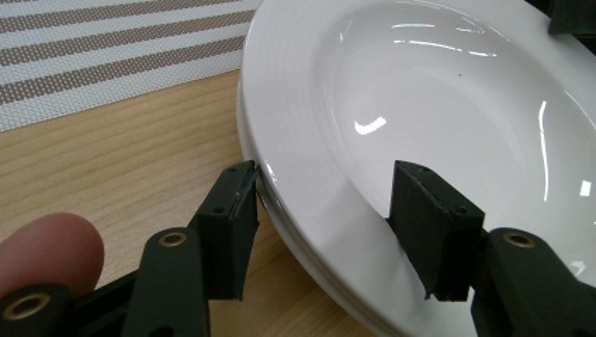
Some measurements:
Next: point (250, 287) or point (93, 80), which is closer to the camera?
Answer: The closer one is point (250, 287).
Next: point (370, 101) or point (145, 205), which is closer to the camera?
Answer: The closer one is point (145, 205).
Calculate the distance from point (370, 101) to point (540, 131). Roughly is fine.
Answer: Best guess: 11 centimeters.
Please tell me the depth of point (546, 110) as seen from the camera. Roughly is fine.
Answer: 18 centimeters from the camera.
Could you tell me how far apart point (145, 205) and point (250, 287) really are? Roughly is fine.
Answer: Looks like 6 centimeters.
